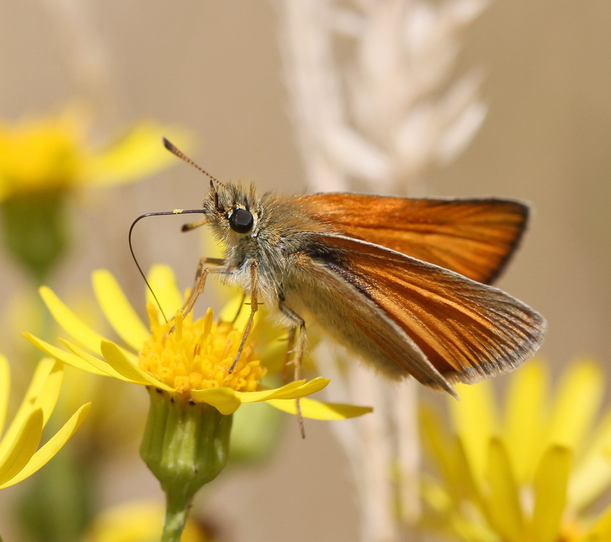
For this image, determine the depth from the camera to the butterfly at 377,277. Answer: 5.4 cm
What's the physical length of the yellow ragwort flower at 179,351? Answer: 1.6 cm
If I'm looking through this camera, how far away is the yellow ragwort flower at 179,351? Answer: 4.9 cm
